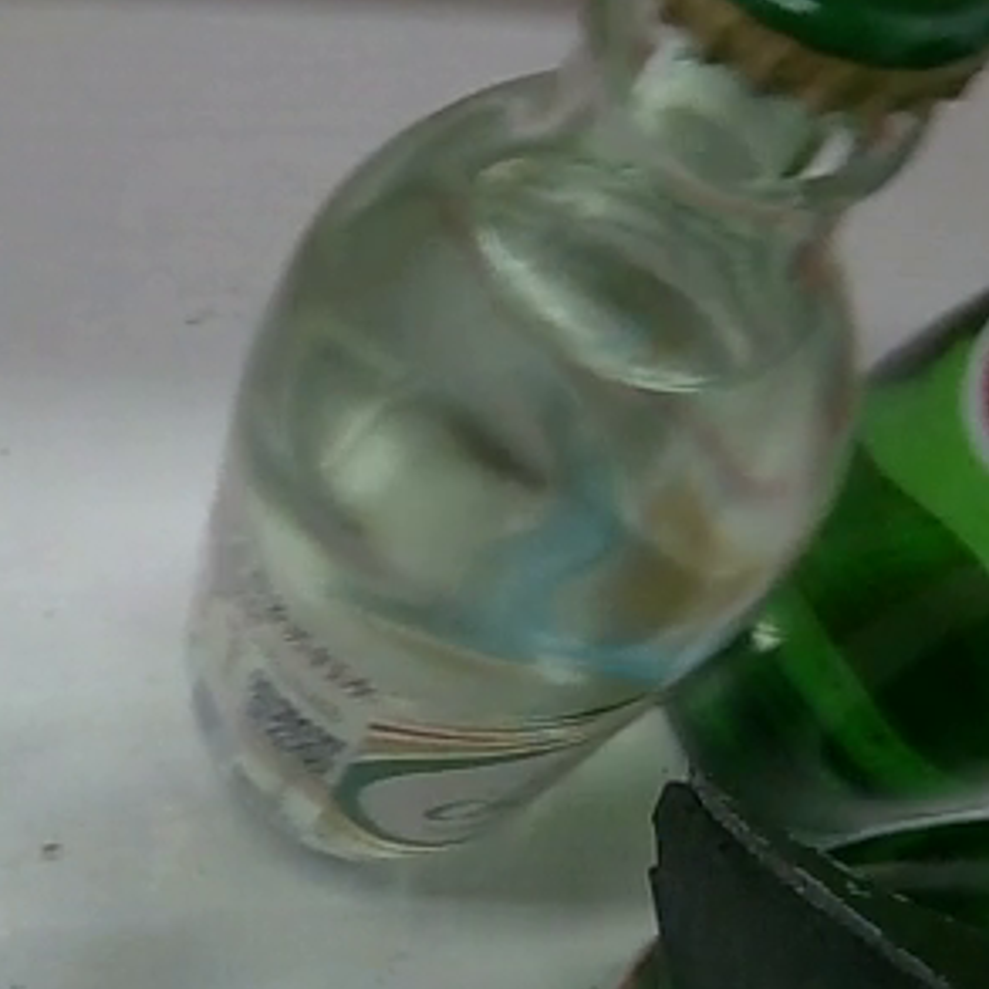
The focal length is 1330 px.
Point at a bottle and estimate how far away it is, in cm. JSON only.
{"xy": [541, 433], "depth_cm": 11.5}
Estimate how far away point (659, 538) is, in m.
0.12
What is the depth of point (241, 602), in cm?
16.2
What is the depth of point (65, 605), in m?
0.24
